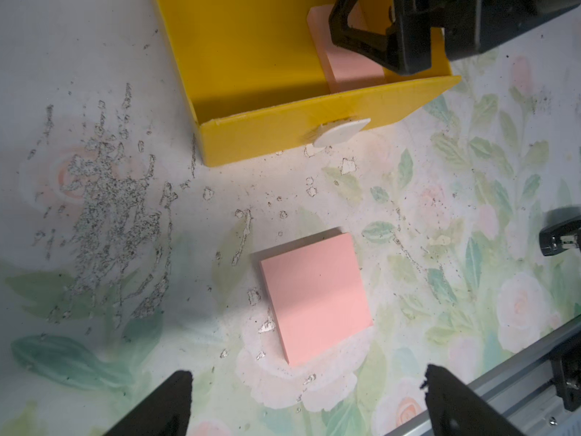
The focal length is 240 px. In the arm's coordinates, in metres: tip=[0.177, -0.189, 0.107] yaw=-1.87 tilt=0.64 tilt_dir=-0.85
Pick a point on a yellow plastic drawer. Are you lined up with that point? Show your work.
Yellow plastic drawer: at (266, 43)
Going straight down, the gripper lands at: (261, 312)
Error right in the image ≈ 0.000 m
Error up in the image ≈ 0.197 m
Image right, in the arm's axes = (cos(yaw), sin(yaw)) = (cos(-1.87), sin(-1.87)) = (-0.295, -0.956)
Image up, in the arm's axes = (-sin(yaw), cos(yaw)) = (0.956, -0.295)
Move = error right * image right + error up * image up = 0.000 * (-0.295, -0.956) + 0.197 * (0.956, -0.295) = (0.188, -0.058) m
New position = tip + move = (0.177, -0.189) + (0.188, -0.058) = (0.365, -0.247) m
Distance to move = sqrt(0.188^2 + (-0.058)^2) = 0.197 m
Lined up (within 0.02 m)? 0.197 >= 0.02, so no
